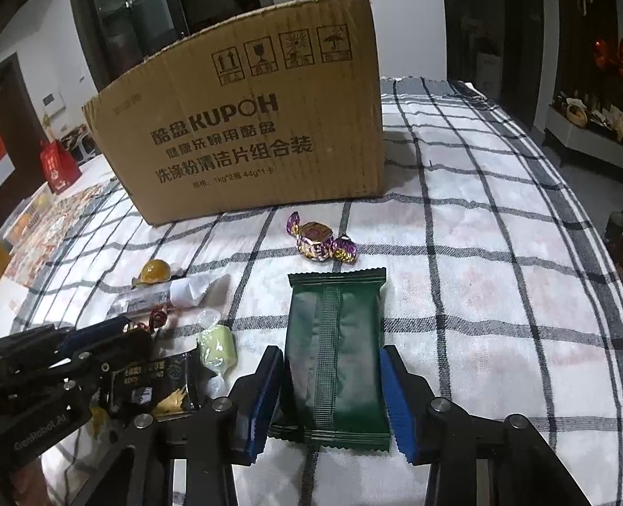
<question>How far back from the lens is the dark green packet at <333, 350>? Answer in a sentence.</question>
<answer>Its depth is about 11.8 centimetres.</answer>
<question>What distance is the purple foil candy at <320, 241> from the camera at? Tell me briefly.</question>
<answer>Approximately 16.9 centimetres.</answer>
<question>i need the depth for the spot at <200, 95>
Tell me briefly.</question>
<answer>Somewhere near 14.9 centimetres.</answer>
